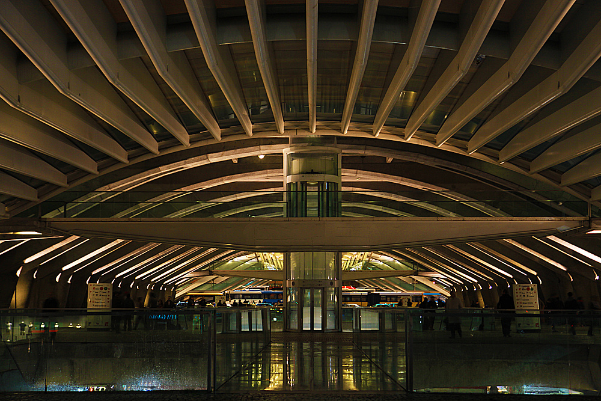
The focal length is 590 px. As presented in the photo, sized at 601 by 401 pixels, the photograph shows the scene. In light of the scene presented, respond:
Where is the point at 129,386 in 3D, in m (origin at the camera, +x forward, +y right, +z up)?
(7.28, -2.11, -2.29)

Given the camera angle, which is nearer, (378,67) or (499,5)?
(499,5)

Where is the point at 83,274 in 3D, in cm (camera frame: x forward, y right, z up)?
(3625, -1336, -455)

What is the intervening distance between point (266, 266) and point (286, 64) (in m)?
33.8

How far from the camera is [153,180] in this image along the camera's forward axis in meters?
31.1

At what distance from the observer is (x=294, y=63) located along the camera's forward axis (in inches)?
570

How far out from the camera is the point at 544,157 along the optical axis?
18938 millimetres

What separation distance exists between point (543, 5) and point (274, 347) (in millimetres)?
9645

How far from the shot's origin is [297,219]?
20.8 m

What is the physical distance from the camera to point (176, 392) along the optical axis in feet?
23.8

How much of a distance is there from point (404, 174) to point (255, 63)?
619 inches

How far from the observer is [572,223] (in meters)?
20.6

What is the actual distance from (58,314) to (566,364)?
249 inches

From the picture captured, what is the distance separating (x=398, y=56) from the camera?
13578 mm

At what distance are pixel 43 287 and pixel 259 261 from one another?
19.9 meters

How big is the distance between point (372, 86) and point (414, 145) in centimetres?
885

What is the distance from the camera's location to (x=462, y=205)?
2080 centimetres

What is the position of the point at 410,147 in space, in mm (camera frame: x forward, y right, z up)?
(24797, 4640, 2225)

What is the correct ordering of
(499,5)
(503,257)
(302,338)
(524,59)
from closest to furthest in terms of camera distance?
(499,5) < (524,59) < (302,338) < (503,257)

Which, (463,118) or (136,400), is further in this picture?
(463,118)

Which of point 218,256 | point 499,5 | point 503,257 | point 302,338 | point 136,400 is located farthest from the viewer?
point 218,256

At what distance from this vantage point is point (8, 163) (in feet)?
53.0
